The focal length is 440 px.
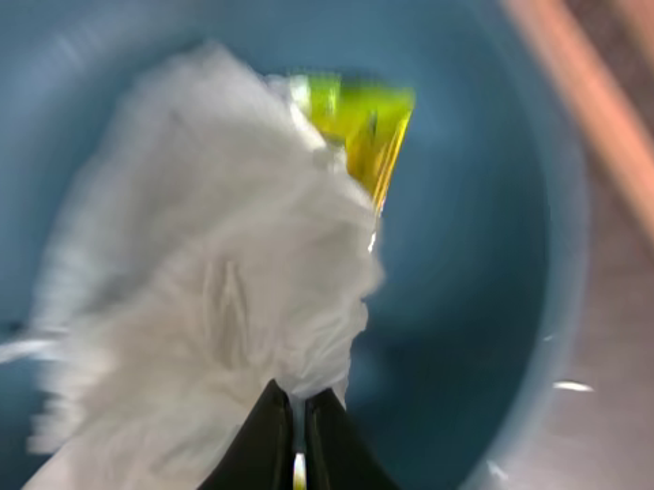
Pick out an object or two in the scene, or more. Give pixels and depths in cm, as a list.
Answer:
- yellow-green wrapper [365, 124]: 14.1 cm
- crumpled tissue [210, 300]: 13.6 cm

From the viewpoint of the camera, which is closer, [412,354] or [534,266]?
[534,266]

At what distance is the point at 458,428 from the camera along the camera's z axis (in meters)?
0.115

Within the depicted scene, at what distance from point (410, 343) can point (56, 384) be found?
11.3 centimetres

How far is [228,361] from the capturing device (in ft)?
0.431

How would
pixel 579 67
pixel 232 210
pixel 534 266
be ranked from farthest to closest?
pixel 579 67 > pixel 232 210 > pixel 534 266

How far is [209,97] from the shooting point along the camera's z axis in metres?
0.143

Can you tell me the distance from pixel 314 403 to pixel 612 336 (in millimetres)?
131

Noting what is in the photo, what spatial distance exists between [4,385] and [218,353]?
70mm

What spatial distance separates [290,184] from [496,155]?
0.059 m

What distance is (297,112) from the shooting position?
145 mm

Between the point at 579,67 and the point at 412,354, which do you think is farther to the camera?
the point at 579,67

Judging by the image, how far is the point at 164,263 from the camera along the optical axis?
0.459ft

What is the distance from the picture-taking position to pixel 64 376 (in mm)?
134

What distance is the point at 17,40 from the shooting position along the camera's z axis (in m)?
0.131

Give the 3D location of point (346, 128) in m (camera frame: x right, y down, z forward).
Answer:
(0.006, -0.037, 0.142)

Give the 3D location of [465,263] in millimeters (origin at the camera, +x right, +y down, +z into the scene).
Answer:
(40, 5, 133)

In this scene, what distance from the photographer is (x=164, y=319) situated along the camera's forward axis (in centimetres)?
13.7
